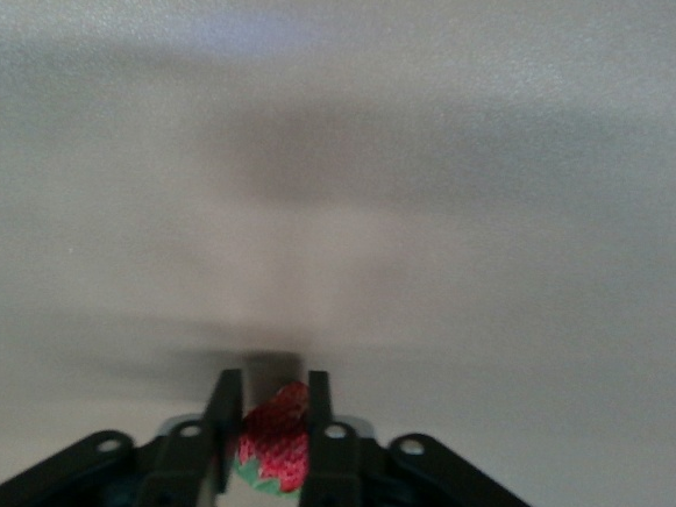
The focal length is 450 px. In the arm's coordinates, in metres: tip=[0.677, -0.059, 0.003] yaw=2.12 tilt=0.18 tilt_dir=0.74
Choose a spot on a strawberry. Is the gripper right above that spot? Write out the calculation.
Strawberry: pixel (274, 438)
Spot straight below the gripper: (276, 398)
Offset right in the image: about -0.001 m
Offset up in the image: about 0.002 m
Image right, in the arm's axes = (cos(yaw), sin(yaw)) = (cos(2.12), sin(2.12)) = (-0.522, 0.853)
Image up, in the arm's axes = (-sin(yaw), cos(yaw)) = (-0.853, -0.522)
Move = offset right * image right + offset up * image up = -0.001 * (-0.522, 0.853) + 0.002 * (-0.853, -0.522) = (-0.001, -0.002) m
New position = tip + move = (0.677, -0.059) + (-0.001, -0.002) = (0.676, -0.061) m
Distance to move = sqrt((-0.001)^2 + (-0.002)^2) = 0.002 m
Lined up (within 0.02 m)? 0.002 < 0.02, so yes
